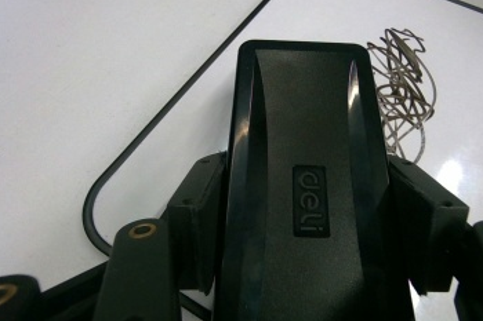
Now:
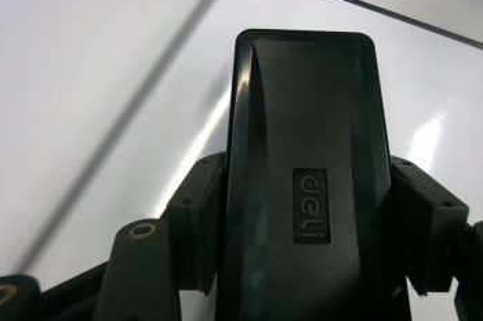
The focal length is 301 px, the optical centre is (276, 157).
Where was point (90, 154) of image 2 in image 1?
[188, 73]
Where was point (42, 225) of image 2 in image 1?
[147, 118]
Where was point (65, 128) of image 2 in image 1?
[170, 53]
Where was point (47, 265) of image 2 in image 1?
[151, 145]
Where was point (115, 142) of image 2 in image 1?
[210, 65]
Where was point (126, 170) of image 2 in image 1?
[218, 85]
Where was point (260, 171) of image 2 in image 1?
moved
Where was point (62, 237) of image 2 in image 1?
[165, 127]
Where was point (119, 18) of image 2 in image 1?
out of view
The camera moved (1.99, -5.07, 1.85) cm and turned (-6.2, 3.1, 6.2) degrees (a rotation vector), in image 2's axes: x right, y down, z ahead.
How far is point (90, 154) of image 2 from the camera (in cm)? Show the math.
In image 1: (188, 73)
Lens distortion: small
Without the rotation = (188, 73) rotated by (6.2, -3.1, -6.2) degrees = (156, 46)
Disparity in y = 46 - 154 = -108 px
Pixels from centre = 46 - 157 = -111 px
Depth = (focal length × move down - pixels from centre × move ahead) / disparity = (301 × (-5.07) - (-111) × 1.85) / (-108) = (-1526.07 - (-205.35)) / (-108) = -1320.72 / (-108) = 12.2 cm
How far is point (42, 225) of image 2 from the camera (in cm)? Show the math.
In image 1: (147, 118)
Lens distortion: small
Without the rotation = (147, 118) rotated by (6.2, -3.1, -6.2) degrees = (119, 99)
Disparity in y = 99 - 225 = -126 px
Pixels from centre = 99 - 157 = -58 px
Depth = (focal length × move down - pixels from centre × move ahead) / disparity = (301 × (-5.07) - (-58) × 1.85) / (-126) = (-1526.07 - (-107.3)) / (-126) = -1418.77 / (-126) = 11.3 cm
